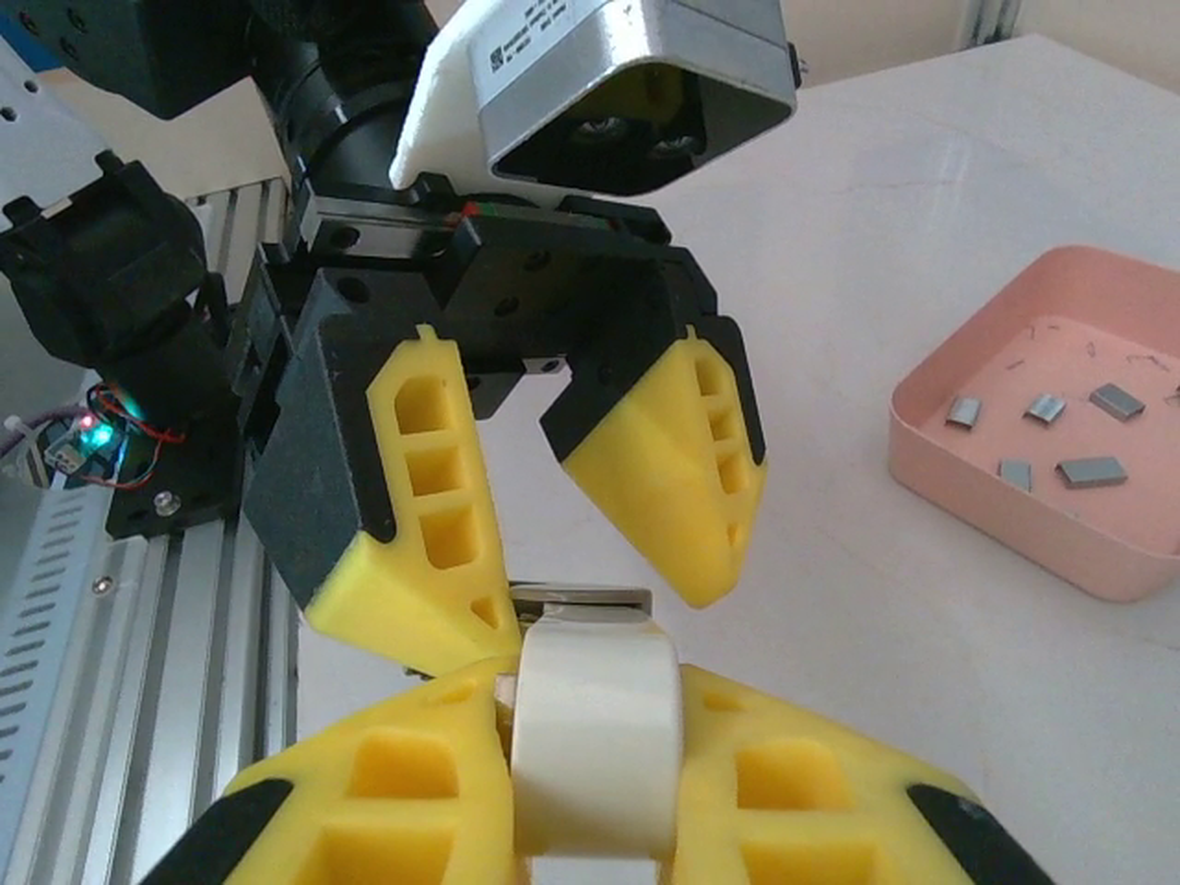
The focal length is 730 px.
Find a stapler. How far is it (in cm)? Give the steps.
Position in the image: (594, 731)
Endpoints: (515, 719), (683, 724)
Size in the image = sqrt((683 - 515)^2 + (724 - 719)^2) = 168 px
Real size: about 1.6 cm
Distance from the camera = focal length * real size / size in the image = 730 * 1.6 / 168 = 7.0 cm
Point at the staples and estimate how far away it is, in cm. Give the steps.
Position in the image: (1092, 471)
Endpoints: (1059, 475), (1123, 469)
Size in the image = sqrt((1123 - 1059)^2 + (475 - 469)^2) = 64 px
Real size: about 2.8 cm
Distance from the camera = focal length * real size / size in the image = 730 * 2.8 / 64 = 31.9 cm
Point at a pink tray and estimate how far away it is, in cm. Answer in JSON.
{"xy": [959, 460], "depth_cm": 30.4}
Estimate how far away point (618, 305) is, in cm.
18.6
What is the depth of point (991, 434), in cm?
36.1
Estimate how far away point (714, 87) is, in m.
0.109
